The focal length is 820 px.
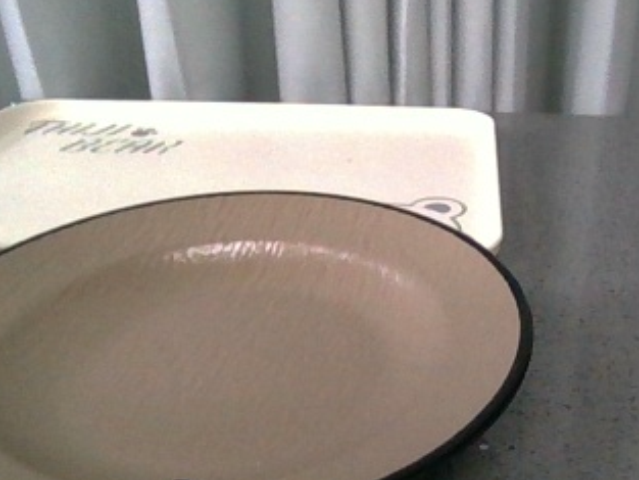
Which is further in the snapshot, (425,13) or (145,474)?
(425,13)

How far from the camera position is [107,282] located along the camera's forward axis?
35.9cm

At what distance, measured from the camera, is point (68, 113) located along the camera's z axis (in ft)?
2.341

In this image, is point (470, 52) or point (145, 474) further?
point (470, 52)

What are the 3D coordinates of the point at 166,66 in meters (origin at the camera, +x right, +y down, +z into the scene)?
(-0.125, -0.143, 0.727)

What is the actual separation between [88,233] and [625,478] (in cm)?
24.6

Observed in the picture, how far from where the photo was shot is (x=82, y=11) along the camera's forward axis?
742 mm

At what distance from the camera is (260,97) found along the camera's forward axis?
76.7 cm

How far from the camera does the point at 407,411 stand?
26.4 centimetres

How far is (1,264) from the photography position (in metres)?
0.349

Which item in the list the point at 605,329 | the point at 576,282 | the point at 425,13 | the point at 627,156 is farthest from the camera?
the point at 425,13

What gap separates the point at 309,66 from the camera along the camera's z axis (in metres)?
0.707

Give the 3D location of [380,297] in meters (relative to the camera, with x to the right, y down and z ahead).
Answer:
(0.026, 0.024, 0.342)

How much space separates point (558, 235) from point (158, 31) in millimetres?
400

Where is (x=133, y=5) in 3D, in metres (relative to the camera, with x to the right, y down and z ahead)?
(-0.152, -0.195, 0.736)

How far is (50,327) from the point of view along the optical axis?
0.333m

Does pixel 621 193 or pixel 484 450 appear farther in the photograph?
pixel 621 193

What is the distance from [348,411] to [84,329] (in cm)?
11.7

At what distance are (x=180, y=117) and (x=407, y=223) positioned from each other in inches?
14.36

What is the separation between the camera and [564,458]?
0.286 metres

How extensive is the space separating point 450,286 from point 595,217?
8.07 inches

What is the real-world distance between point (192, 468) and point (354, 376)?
0.069 meters

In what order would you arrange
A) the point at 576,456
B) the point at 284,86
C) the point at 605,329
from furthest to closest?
the point at 284,86
the point at 605,329
the point at 576,456
